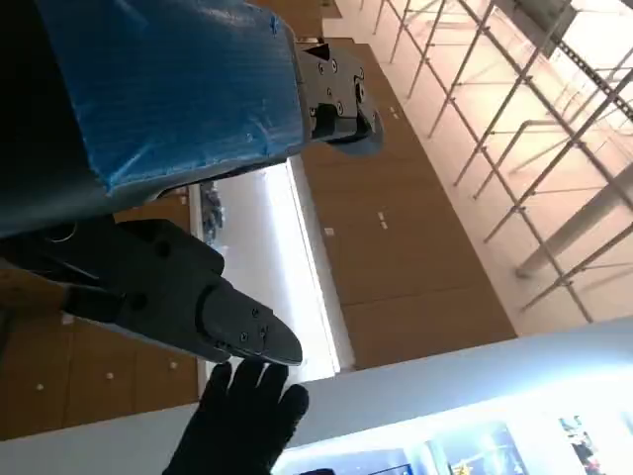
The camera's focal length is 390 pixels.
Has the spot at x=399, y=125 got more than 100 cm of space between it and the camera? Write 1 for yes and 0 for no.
1
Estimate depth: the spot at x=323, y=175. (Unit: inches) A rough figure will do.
about 96 in
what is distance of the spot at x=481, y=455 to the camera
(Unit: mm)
about 1061 mm
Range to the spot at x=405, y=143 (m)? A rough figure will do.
about 2.62 m
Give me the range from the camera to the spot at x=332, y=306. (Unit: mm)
about 1963 mm
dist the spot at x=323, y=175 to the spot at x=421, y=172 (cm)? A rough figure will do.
about 63 cm
